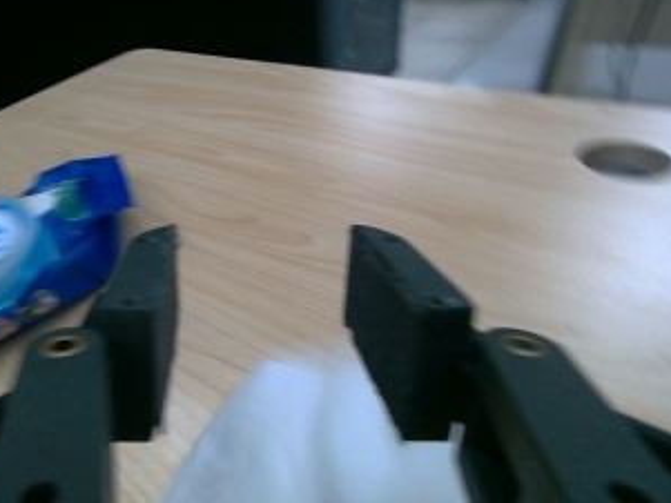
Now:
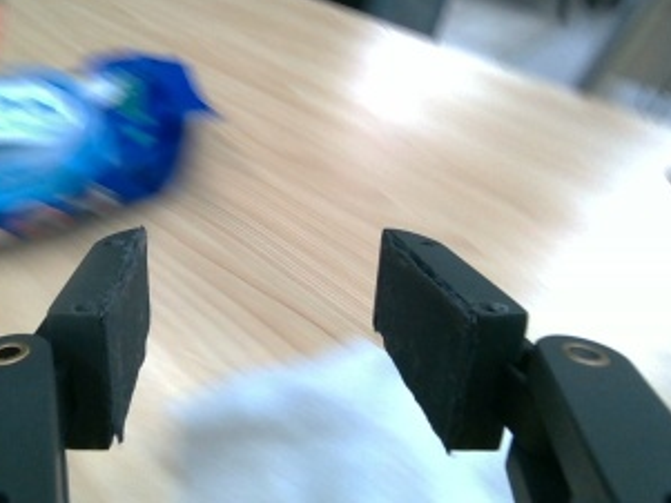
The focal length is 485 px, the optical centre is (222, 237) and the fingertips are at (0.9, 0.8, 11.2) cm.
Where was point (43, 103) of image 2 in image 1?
out of view
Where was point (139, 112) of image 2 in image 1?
[78, 209]
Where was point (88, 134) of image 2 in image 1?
[31, 243]
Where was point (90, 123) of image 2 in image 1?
[32, 232]
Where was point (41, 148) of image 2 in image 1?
out of view
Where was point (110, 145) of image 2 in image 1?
[53, 247]
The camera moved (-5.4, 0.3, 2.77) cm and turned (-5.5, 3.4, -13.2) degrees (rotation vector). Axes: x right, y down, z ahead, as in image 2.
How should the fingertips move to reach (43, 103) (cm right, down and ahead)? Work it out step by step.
Match in image 1: out of view, so can't triangulate
Depth by eye ≈ 25.0 cm
Right of the camera = (x − centre x) × depth ÷ focal length = (43 − 222) × 25.0 ÷ 485 = -9.2 cm
Down from the camera = (y − centre y) × depth ÷ focal length = (103 − 237) × 25.0 ÷ 485 = -6.9 cm
Offset = (right, down, depth) − fingertips = (-9.2, -6.9, 25.0) − (0.9, 0.8, 11.2) = (-10.1, -7.7, 13.8) cm
Between the fingers? no
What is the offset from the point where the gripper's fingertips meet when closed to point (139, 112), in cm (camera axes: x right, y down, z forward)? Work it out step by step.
Match in image 1: (78, 209)
Lens distortion: small
Without the rotation = (78, 209) rotated by (5.5, -3.4, 13.2) degrees = (60, 125)
Disparity in x = 60 − 139 = -79 px
Pixels from centre = 60 − 222 = -162 px
Depth = (focal length × move right − pixels from centre × move ahead) ÷ disparity = (485 × (-5.4) − (-162) × 2.77) ÷ (-79) = (-2619 − (-448.74)) ÷ (-79) = -2170.26 ÷ (-79) = 27.5 cm
Right of the camera = (x − centre x) × depth ÷ focal length = (139 − 222) × 27.5 ÷ 485 = -4.7 cm
Down from the camera = (y − centre y) × depth ÷ focal length = (112 − 237) × 27.5 ÷ 485 = -7.1 cm
Offset = (right, down, depth) − fingertips = (-4.7, -7.1, 27.5) − (0.9, 0.8, 11.2) = (-5.6, -7.9, 16.3) cm
Between the fingers? no
